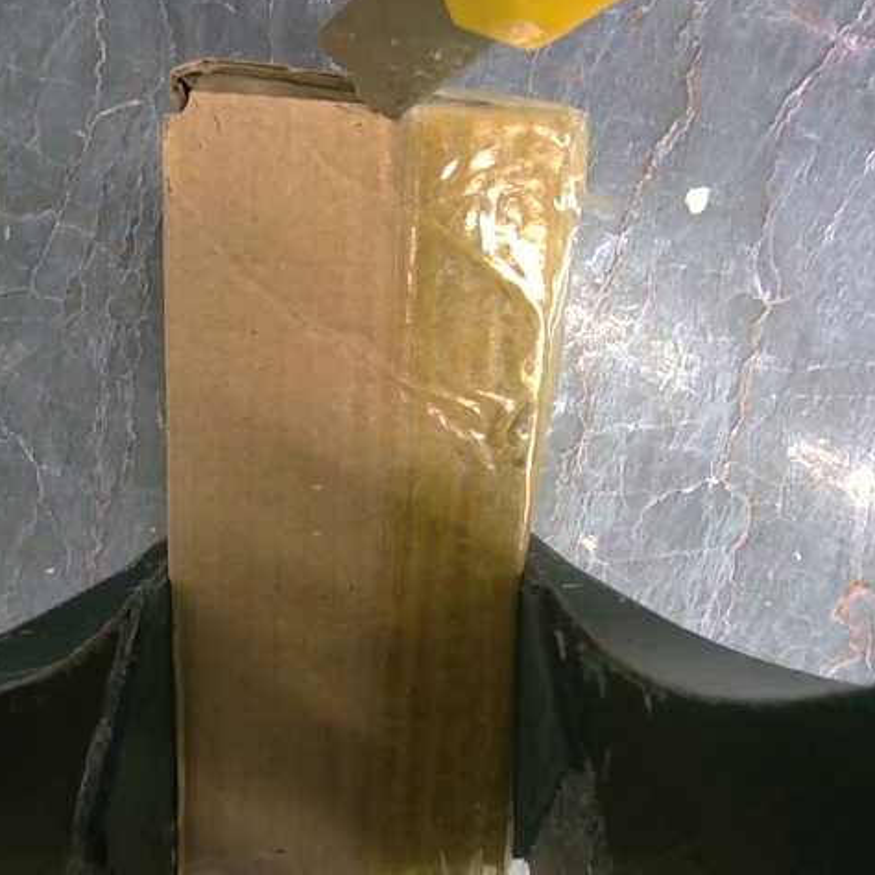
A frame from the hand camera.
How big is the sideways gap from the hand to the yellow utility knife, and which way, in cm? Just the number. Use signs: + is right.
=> +0.7
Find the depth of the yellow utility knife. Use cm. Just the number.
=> 8.0
